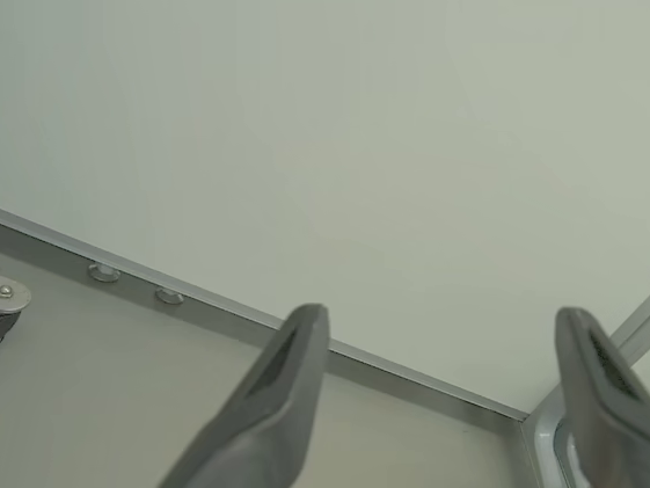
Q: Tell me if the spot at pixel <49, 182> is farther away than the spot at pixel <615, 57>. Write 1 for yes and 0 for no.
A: 1
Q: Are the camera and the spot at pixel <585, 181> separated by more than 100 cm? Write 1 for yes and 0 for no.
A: 0
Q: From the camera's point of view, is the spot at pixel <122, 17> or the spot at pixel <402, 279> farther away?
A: spot at pixel <402, 279>
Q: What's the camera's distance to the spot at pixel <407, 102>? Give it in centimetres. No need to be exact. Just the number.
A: 63
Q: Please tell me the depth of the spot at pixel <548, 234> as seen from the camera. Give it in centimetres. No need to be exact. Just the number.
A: 71
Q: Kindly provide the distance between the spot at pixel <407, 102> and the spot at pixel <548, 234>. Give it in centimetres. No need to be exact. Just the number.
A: 25
